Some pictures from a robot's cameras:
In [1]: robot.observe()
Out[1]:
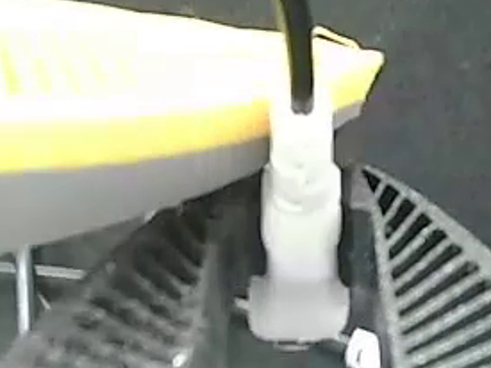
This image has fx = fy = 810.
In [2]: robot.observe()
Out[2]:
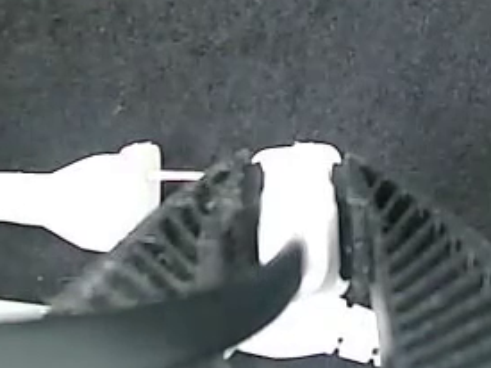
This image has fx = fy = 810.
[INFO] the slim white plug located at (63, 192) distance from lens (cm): 17.7
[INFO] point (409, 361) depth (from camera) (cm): 9.1
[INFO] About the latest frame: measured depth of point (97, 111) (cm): 18.3
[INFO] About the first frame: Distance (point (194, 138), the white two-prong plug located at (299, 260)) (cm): 3.3
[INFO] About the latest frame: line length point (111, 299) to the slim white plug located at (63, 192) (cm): 7.9
